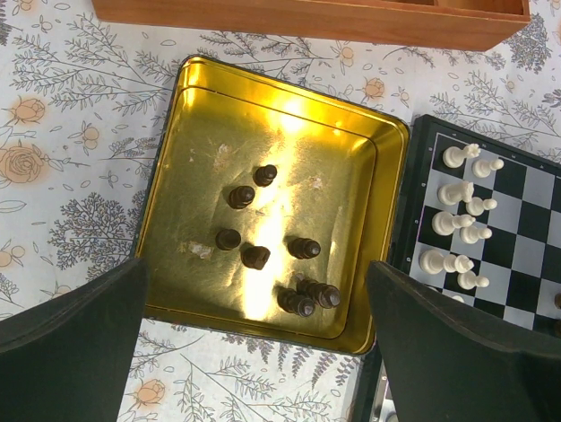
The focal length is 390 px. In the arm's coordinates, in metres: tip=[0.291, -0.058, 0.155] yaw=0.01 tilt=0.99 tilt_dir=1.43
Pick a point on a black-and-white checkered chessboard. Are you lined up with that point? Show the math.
Black-and-white checkered chessboard: pixel (556, 250)
Going straight down, the gripper lands at: (218, 263)
Gap right in the image ~ 0.302 m
Gap up in the image ~ 0.012 m
Image right, in the arm's axes = (cos(yaw), sin(yaw)) = (cos(0.01), sin(0.01)) = (1.000, 0.010)
Image up, in the arm's axes = (-sin(yaw), cos(yaw)) = (-0.010, 1.000)
Move = gap right * image right + gap up * image up = 0.302 * (1.000, 0.010) + 0.012 * (-0.010, 1.000) = (0.302, 0.015) m
New position = tip + move = (0.291, -0.058) + (0.302, 0.015) = (0.593, -0.043) m
Length of the move = sqrt(0.302**2 + 0.015**2) = 0.302 m
Lined up (within 0.02 m)? 0.302 >= 0.02, so no
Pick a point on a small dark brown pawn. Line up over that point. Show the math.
Small dark brown pawn: pixel (266, 172)
Going straight down, the gripper lands at: (218, 263)
Gap right in the image ~ 0.032 m
Gap up in the image ~ 0.066 m
Image right, in the arm's axes = (cos(yaw), sin(yaw)) = (cos(0.01), sin(0.01)) = (1.000, 0.010)
Image up, in the arm's axes = (-sin(yaw), cos(yaw)) = (-0.010, 1.000)
Move = gap right * image right + gap up * image up = 0.032 * (1.000, 0.010) + 0.066 * (-0.010, 1.000) = (0.031, 0.066) m
New position = tip + move = (0.291, -0.058) + (0.031, 0.066) = (0.322, 0.008) m
Length of the move = sqrt(0.031**2 + 0.066**2) = 0.073 m
Lined up before moving (within 0.02 m)? 0.073 >= 0.02, so no
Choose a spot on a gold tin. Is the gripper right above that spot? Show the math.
Gold tin: pixel (250, 121)
Going straight down, the gripper lands at: (218, 263)
Gap right in the image ~ 0.023 m
Gap up in the image ~ 0.110 m
Image right, in the arm's axes = (cos(yaw), sin(yaw)) = (cos(0.01), sin(0.01)) = (1.000, 0.010)
Image up, in the arm's axes = (-sin(yaw), cos(yaw)) = (-0.010, 1.000)
Move = gap right * image right + gap up * image up = 0.023 * (1.000, 0.010) + 0.110 * (-0.010, 1.000) = (0.022, 0.110) m
New position = tip + move = (0.291, -0.058) + (0.022, 0.110) = (0.313, 0.052) m
Length of the move = sqrt(0.022**2 + 0.110**2) = 0.112 m
Lined up (within 0.02 m)? 0.112 >= 0.02, so no
